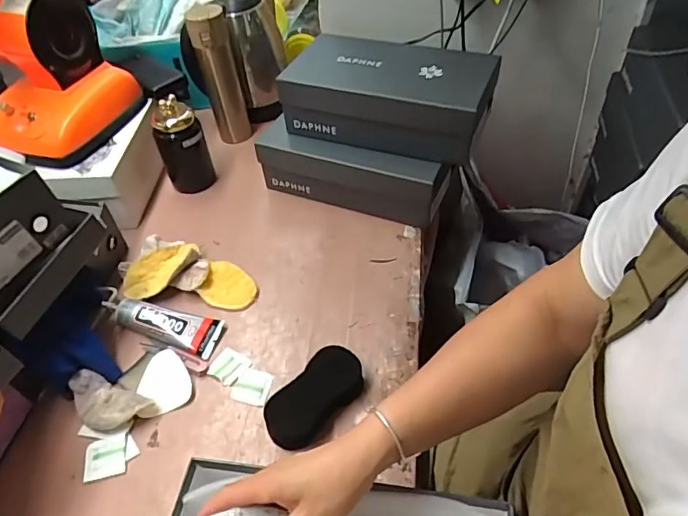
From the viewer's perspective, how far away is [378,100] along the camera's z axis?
70.3 centimetres

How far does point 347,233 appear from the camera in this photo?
2.592 ft

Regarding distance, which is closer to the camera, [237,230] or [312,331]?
[312,331]

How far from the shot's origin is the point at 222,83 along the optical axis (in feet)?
2.918

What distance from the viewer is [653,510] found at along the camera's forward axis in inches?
10.77

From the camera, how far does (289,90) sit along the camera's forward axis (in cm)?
74.7

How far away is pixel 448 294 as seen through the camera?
915 mm

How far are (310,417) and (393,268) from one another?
0.257 metres

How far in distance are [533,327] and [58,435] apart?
553 mm

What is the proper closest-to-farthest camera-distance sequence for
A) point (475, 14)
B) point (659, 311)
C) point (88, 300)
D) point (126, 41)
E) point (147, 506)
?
point (659, 311) < point (147, 506) < point (88, 300) < point (475, 14) < point (126, 41)

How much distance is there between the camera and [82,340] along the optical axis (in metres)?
0.626

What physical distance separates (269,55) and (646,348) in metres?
0.906

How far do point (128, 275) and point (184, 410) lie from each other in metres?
0.229

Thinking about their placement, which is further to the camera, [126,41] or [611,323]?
[126,41]

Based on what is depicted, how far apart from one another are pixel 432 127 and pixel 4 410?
631mm

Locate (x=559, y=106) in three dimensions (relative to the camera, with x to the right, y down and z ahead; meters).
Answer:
(0.411, -0.290, 0.961)

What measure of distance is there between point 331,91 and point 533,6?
40.1cm

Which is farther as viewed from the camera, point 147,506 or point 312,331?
point 312,331

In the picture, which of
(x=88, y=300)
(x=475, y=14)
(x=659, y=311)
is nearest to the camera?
(x=659, y=311)

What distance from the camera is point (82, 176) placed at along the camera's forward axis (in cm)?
74.4

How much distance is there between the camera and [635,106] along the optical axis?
0.793m

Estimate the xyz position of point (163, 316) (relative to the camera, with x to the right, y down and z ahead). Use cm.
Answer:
(-23.9, 7.7, 66.4)

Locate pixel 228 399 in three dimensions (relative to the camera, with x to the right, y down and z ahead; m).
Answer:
(-0.141, 0.172, 0.613)
